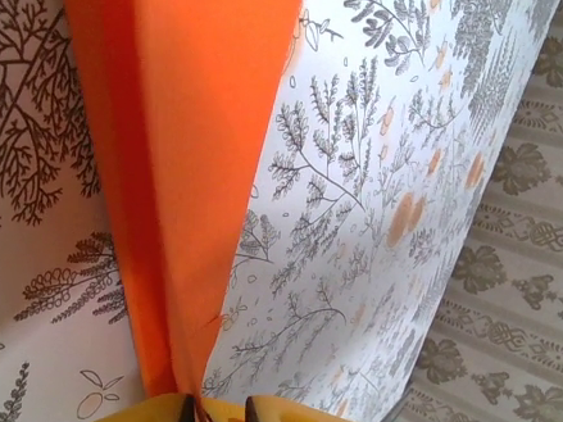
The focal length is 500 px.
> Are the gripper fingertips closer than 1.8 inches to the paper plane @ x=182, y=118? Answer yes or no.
no
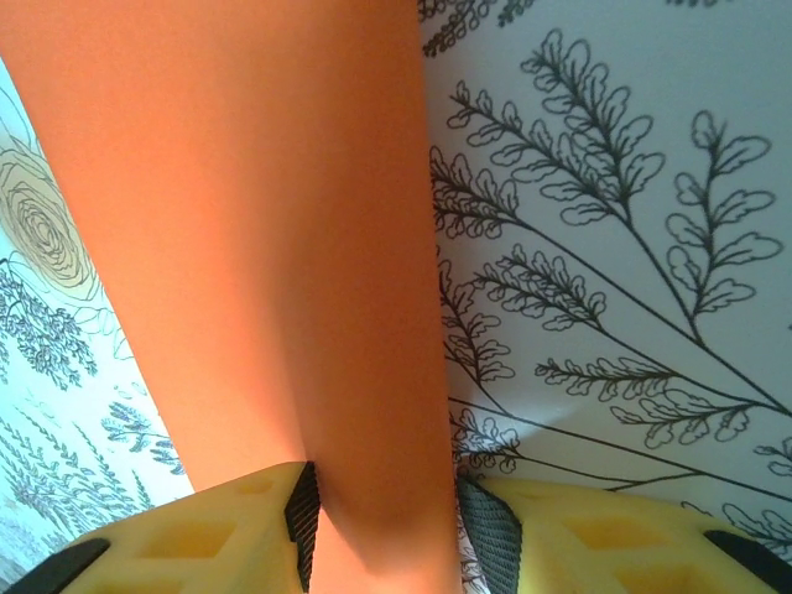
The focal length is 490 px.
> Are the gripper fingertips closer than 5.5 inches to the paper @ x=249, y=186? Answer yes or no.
yes
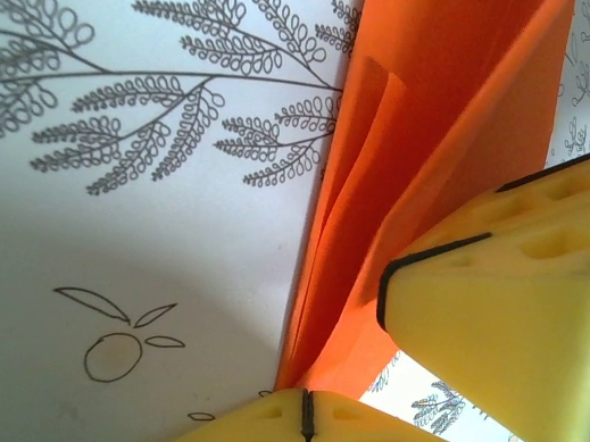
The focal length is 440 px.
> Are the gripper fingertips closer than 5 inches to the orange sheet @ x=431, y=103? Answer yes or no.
yes
